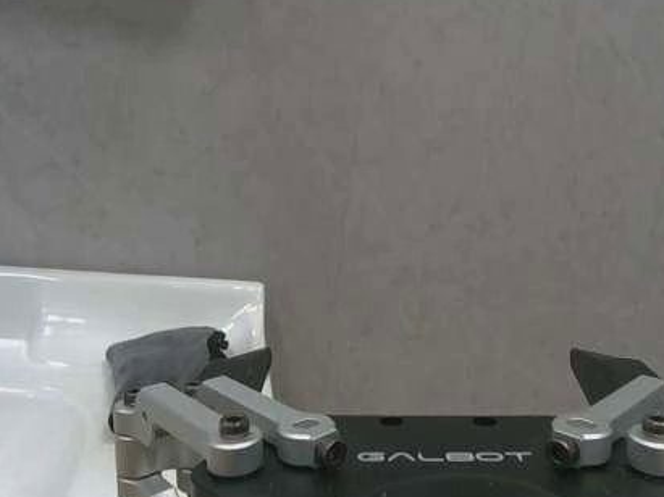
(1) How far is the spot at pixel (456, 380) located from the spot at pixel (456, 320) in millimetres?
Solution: About 80 mm.
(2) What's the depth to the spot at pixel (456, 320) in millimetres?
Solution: About 766 mm.
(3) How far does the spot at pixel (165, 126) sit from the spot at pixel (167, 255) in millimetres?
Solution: About 137 mm.
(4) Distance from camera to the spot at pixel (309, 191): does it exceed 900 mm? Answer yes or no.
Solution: No.
